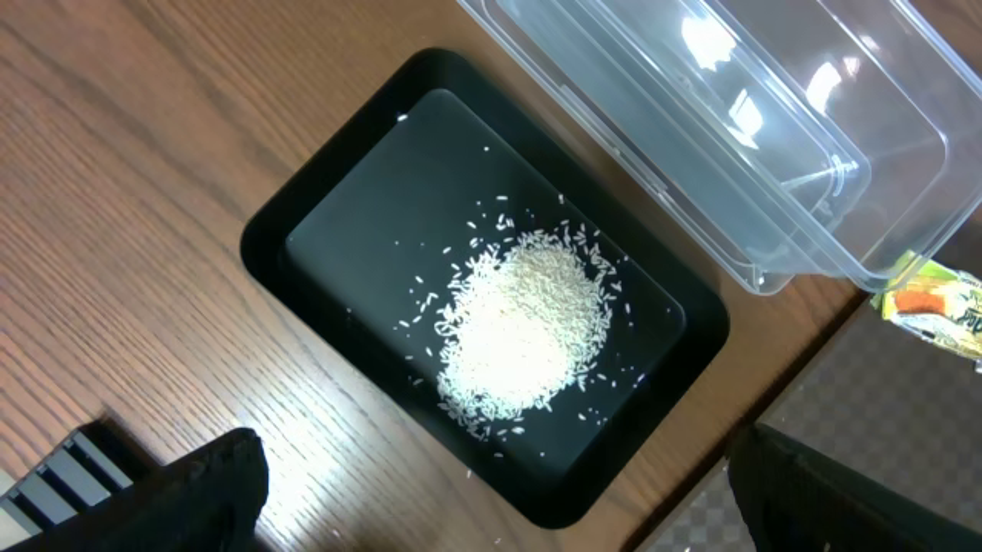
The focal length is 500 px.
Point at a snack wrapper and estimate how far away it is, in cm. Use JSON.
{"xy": [932, 307], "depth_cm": 35.9}
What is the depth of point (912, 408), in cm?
37.6
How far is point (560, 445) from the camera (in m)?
0.35
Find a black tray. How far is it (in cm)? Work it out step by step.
Position in the image: (438, 151)
Edge pixels: (329, 141), (653, 428)
Size in pixels = √((653 − 329)² + (428 − 141)²) = 433 px
True size ≈ 29.5 cm
Depth = focal length × true size / size in pixels = 500 × 29.5 / 433 = 34.1 cm
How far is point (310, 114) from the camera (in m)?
0.34
